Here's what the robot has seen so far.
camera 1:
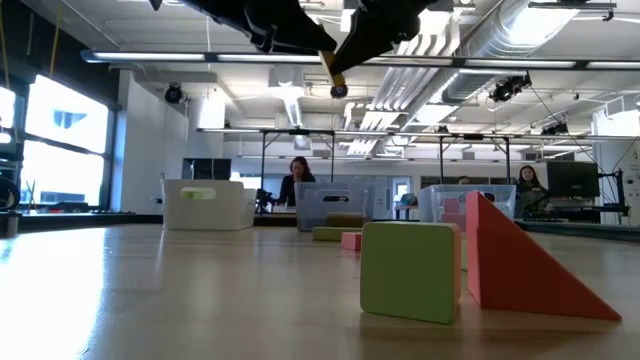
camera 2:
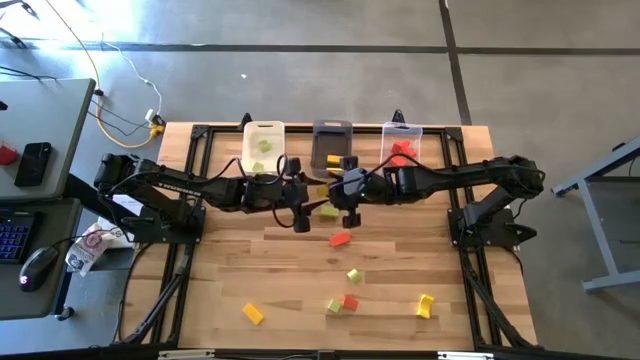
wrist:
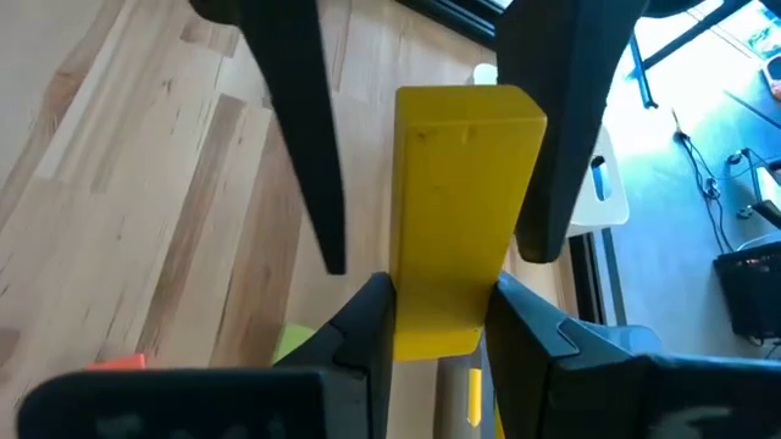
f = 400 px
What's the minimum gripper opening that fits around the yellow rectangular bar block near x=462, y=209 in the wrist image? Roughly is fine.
1 inch.

